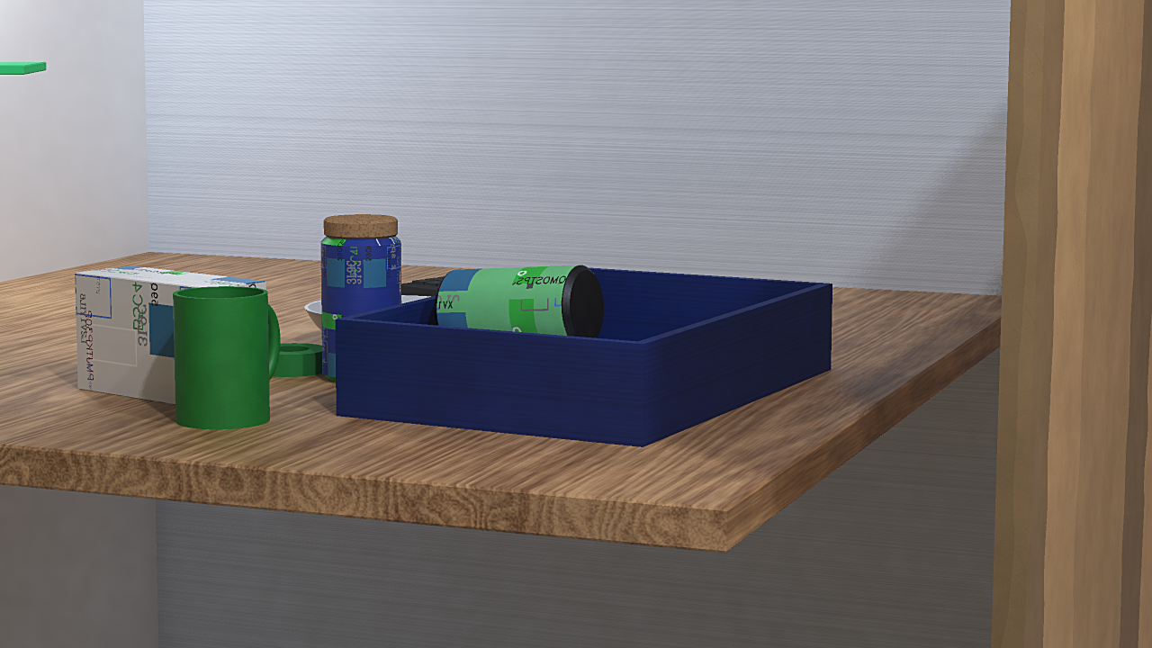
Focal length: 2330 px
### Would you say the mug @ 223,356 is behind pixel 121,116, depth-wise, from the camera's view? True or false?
False

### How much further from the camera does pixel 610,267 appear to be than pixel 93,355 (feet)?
Pixel 610,267 sits 2.5 feet further back.

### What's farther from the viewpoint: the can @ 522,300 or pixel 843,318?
Looks like pixel 843,318.

